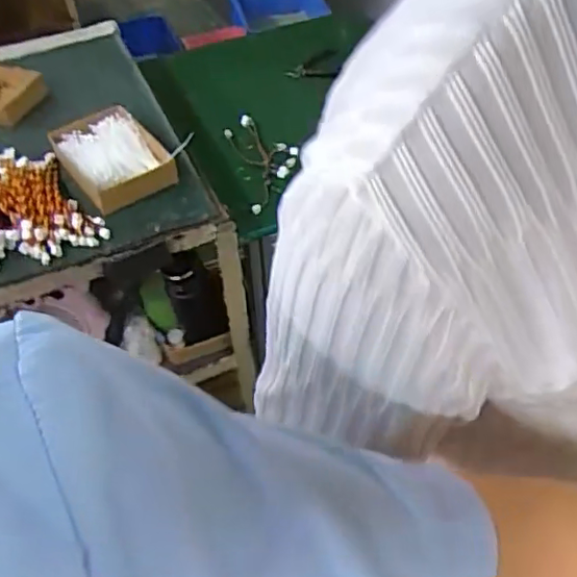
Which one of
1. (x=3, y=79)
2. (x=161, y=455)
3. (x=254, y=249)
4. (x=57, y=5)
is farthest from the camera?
(x=57, y=5)

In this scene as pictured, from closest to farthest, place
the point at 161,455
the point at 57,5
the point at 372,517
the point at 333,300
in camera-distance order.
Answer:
the point at 161,455
the point at 372,517
the point at 333,300
the point at 57,5

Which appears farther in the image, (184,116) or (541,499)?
(184,116)

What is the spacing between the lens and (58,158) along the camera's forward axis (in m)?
1.062

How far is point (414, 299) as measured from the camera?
23.6cm

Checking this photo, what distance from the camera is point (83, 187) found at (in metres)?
1.027

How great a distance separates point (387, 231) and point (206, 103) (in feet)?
4.200

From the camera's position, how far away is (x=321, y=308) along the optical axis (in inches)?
10.46

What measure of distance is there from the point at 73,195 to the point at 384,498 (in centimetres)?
93.1

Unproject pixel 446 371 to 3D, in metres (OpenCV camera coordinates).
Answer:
(0.066, 0.035, 0.258)

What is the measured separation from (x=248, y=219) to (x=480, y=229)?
0.866 meters

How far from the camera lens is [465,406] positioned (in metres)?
0.282

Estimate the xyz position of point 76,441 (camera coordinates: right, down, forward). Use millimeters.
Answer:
(-60, 43, 175)

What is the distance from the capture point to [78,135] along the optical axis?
1061mm

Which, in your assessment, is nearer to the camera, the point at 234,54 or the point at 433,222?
the point at 433,222

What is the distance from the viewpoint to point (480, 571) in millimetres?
231

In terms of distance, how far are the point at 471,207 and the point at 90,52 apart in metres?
1.241

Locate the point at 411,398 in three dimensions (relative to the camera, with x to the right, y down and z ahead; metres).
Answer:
(0.056, 0.050, 0.279)

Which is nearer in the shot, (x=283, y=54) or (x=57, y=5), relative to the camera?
(x=283, y=54)

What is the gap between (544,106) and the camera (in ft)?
0.759

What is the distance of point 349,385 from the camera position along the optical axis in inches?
11.22

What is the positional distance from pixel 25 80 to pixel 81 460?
1.280 meters

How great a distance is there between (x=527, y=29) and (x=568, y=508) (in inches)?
7.68
